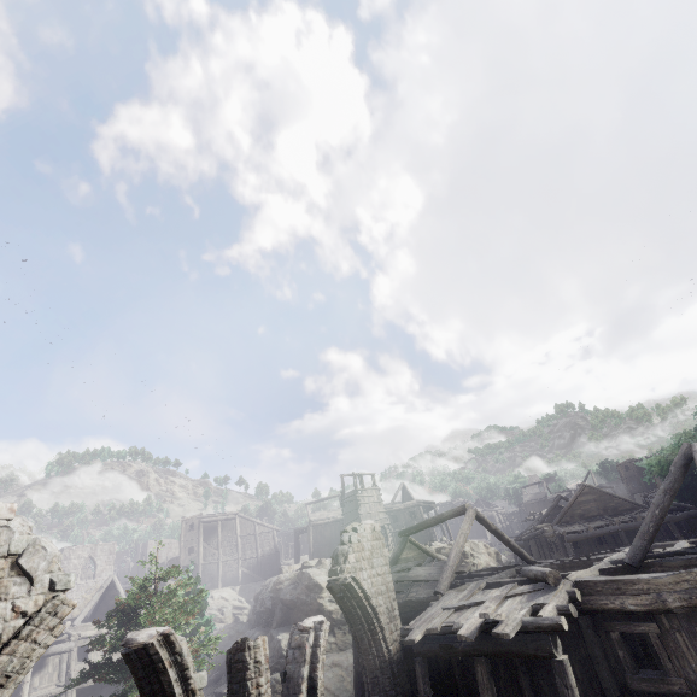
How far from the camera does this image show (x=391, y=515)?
49216mm

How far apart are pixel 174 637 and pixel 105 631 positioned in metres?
29.8

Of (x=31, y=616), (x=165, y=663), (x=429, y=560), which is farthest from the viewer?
(x=429, y=560)

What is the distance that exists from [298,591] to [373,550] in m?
17.8

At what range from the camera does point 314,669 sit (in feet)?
31.9

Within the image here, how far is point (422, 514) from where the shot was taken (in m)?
49.2

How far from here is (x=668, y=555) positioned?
12794mm

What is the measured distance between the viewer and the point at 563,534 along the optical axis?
3295cm

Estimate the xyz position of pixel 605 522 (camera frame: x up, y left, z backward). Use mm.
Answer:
(-15580, -22688, -33104)

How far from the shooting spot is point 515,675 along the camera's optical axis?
11604 mm

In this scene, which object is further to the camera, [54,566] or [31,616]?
[54,566]

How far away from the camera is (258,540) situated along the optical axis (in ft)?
172

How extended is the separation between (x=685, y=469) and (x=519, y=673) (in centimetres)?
866

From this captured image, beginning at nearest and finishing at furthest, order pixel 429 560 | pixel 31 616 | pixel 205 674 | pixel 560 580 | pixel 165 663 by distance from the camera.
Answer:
1. pixel 31 616
2. pixel 165 663
3. pixel 205 674
4. pixel 560 580
5. pixel 429 560

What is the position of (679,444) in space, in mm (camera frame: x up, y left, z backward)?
(-10984, -36863, -41972)

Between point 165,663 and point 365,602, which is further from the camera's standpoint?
point 365,602

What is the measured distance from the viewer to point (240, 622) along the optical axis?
3398cm

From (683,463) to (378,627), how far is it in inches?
463

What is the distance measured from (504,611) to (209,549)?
4938cm

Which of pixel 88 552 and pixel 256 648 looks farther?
pixel 88 552

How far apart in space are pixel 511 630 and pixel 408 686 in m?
6.00

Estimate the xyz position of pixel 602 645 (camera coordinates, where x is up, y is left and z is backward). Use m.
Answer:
(-8.34, -7.06, -10.36)

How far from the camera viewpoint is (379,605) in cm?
1331
